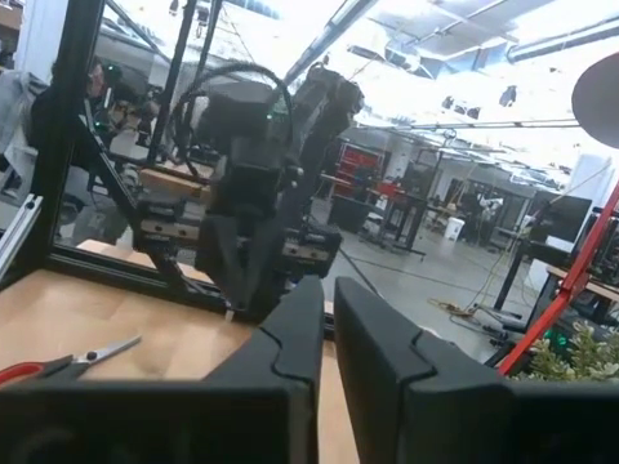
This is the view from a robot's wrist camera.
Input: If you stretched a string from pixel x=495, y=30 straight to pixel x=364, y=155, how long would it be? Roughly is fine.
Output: 193 centimetres.
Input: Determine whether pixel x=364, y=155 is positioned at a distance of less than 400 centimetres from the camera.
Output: Nope.
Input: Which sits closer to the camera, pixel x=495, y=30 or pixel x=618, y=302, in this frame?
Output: Pixel x=618, y=302.
